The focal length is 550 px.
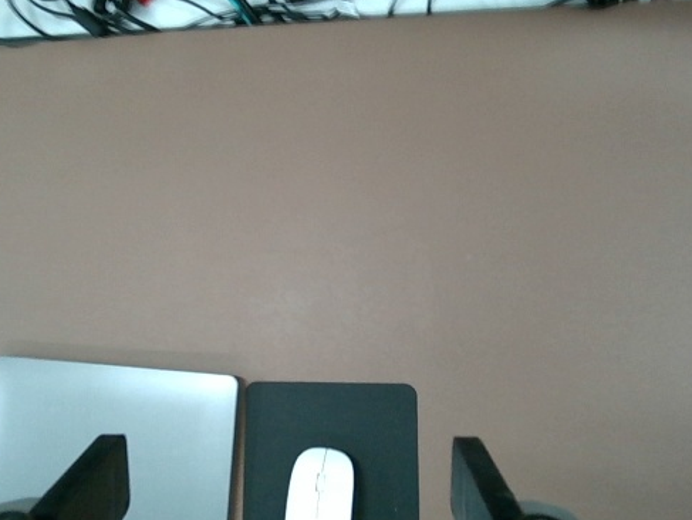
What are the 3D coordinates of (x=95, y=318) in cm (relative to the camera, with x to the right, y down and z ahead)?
(-26.8, 6.3, 57.8)

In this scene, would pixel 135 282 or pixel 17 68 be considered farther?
pixel 17 68

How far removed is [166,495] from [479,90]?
0.49 metres

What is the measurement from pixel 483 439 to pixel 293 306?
208mm

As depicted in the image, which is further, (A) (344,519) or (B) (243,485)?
(B) (243,485)

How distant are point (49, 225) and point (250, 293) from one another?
0.27 metres

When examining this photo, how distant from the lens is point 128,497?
0.15m

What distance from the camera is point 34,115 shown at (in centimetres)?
64.6

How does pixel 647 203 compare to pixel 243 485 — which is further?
pixel 243 485

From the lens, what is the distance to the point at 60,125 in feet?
2.08

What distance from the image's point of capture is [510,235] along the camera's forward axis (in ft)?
1.62

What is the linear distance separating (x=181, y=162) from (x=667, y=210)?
467mm

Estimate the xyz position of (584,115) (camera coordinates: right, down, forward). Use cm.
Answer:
(21.3, -12.9, 49.9)

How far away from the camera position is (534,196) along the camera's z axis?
0.50 m

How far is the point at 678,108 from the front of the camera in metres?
0.48

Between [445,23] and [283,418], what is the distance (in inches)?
16.30

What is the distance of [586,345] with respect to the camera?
0.47 m

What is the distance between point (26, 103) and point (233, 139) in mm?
290

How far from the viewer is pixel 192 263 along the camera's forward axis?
56.3 centimetres

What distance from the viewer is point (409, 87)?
0.54 m

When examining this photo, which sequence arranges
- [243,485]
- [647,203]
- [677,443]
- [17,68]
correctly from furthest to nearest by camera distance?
1. [17,68]
2. [243,485]
3. [647,203]
4. [677,443]

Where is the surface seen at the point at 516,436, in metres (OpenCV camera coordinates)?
(0.142, 0.148, 0.466)

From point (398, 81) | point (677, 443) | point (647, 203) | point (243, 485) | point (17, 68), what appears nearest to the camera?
point (677, 443)
